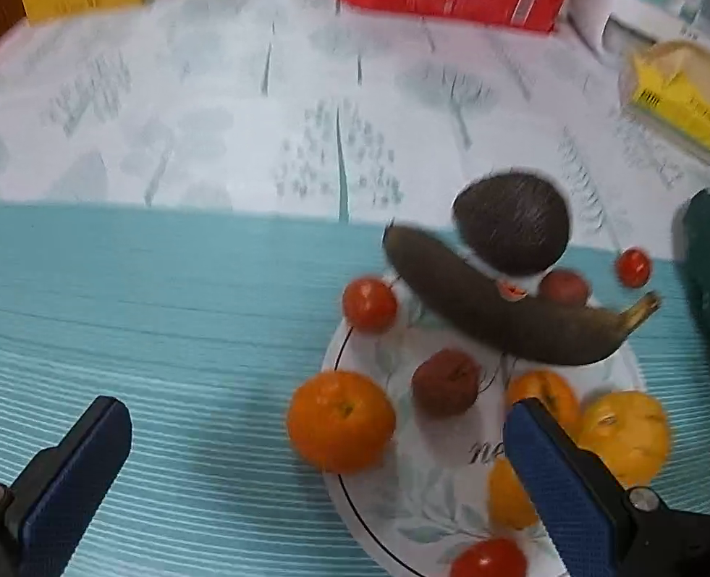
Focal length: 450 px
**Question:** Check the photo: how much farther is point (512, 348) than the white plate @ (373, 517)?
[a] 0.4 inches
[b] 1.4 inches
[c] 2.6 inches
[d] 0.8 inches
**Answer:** b

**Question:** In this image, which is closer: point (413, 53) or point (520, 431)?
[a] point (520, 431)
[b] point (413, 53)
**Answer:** a

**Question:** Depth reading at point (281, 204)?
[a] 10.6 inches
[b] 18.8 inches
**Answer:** a

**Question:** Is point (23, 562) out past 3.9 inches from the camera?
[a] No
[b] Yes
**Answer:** a

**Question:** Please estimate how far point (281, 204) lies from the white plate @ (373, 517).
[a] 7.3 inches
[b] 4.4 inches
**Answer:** a

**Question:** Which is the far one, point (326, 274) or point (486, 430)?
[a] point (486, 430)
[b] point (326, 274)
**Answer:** b

